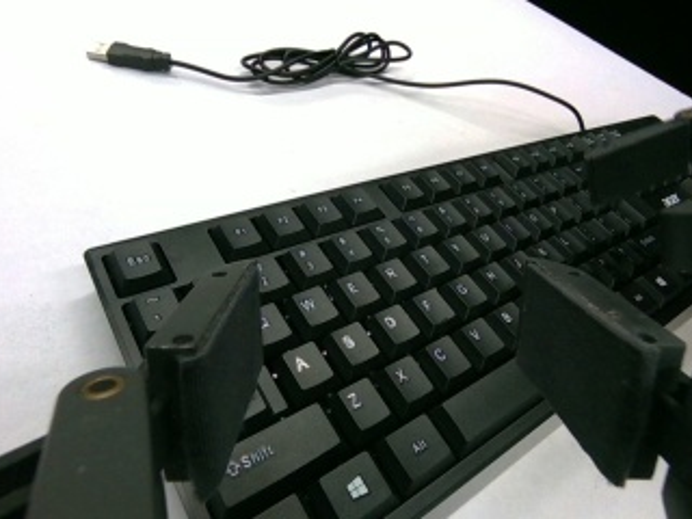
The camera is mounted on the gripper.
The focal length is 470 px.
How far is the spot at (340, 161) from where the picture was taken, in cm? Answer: Roughly 26.7 centimeters.
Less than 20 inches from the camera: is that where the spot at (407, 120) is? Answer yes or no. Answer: Yes.
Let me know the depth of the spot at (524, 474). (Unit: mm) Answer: That's 165 millimeters.
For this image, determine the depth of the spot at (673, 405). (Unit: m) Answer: It's 0.066 meters away.
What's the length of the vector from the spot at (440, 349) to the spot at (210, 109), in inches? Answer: Somewhere around 7.6 inches.
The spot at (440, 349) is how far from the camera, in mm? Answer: That's 168 millimeters.
